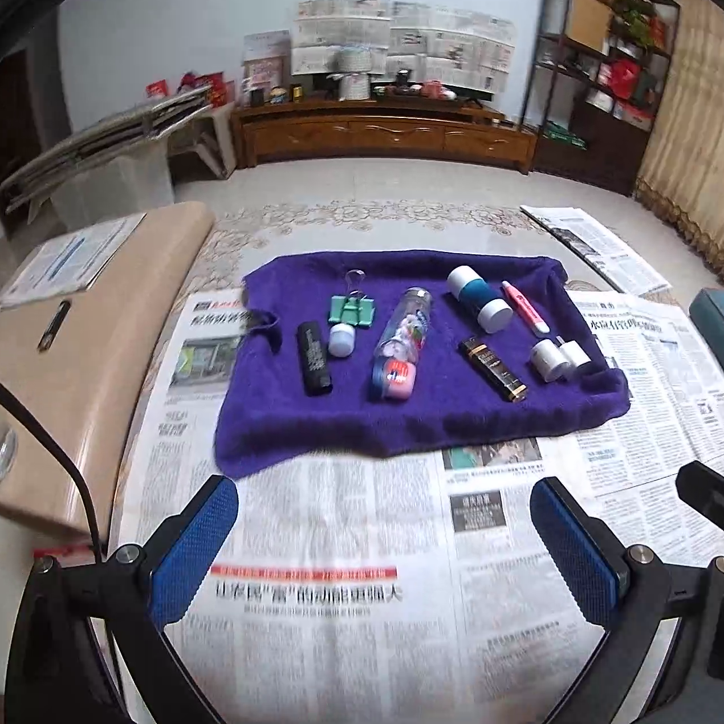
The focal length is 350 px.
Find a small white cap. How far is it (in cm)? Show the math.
Location: (340, 344)
Endpoints: (339, 357), (343, 323)
Span in pixels = √((343 − 339)² + (357 − 323)²) = 34 px
True span ≈ 3.2 cm
Distance from the camera = focal length × true span ÷ span in pixels = 350 × 3.2 ÷ 34 = 32.9 cm
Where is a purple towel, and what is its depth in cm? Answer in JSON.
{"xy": [268, 419], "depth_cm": 24.5}
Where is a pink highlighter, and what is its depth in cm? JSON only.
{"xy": [511, 292], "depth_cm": 38.1}
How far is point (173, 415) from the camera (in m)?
0.28
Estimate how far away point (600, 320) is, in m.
0.39
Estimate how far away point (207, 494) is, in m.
0.09
